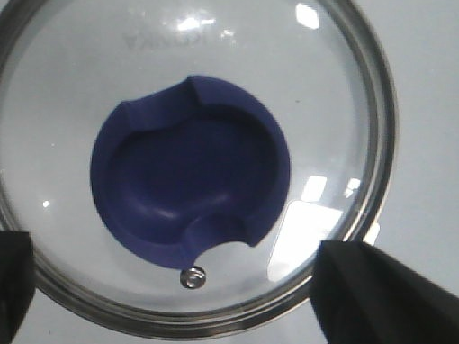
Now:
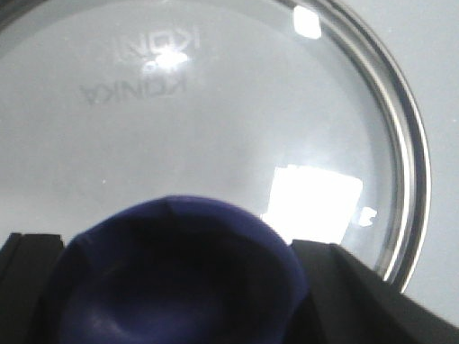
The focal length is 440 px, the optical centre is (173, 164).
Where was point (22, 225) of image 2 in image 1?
[68, 141]
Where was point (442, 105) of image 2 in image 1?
[420, 52]
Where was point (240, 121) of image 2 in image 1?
[252, 59]
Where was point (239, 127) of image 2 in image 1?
[251, 64]
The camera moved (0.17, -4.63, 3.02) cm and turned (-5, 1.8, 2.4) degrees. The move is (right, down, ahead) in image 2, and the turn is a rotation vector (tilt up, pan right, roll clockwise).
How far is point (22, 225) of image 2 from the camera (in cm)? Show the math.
In image 1: (68, 141)
Lens distortion: small
With the camera's turn undone = (68, 141) rotated by (5, -1.8, -2.4) degrees = (51, 107)
Shift in y = 107 - 225 = -118 px
Pixels from centre = 107 - 164 = -57 px
Depth = (focal length · move down - pixels from centre · move ahead) / shift = (440 · (-4.63) - (-57) · 3.02) / (-118) = (-2037.2 - (-172.14)) / (-118) = -1865.06 / (-118) = 15.8 cm
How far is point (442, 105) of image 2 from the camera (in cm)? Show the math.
In image 1: (420, 52)
Lens distortion: small
With the camera's turn undone = (420, 52) rotated by (5, -1.8, -2.4) degrees = (403, 2)
Shift in y = 2 - 105 = -103 px
Pixels from centre = 2 - 164 = -162 px
Depth = (focal length · move down - pixels from centre · move ahead) / shift = (440 · (-4.63) - (-162) · 3.02) / (-103) = (-2037.2 - (-489.24)) / (-103) = -1547.96 / (-103) = 15.0 cm
